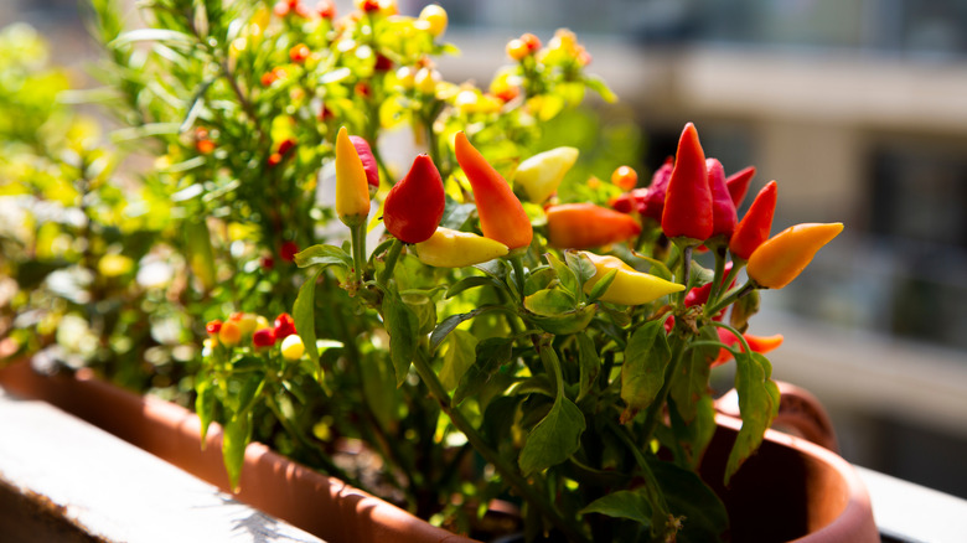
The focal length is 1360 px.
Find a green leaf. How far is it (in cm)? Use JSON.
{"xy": [751, 407], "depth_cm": 44.9}
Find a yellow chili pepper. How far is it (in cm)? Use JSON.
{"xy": [627, 282], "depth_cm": 43.3}
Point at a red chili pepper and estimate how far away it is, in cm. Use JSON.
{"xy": [494, 198], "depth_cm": 44.1}
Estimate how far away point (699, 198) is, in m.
0.447
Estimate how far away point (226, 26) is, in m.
0.555
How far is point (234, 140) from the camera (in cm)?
56.3
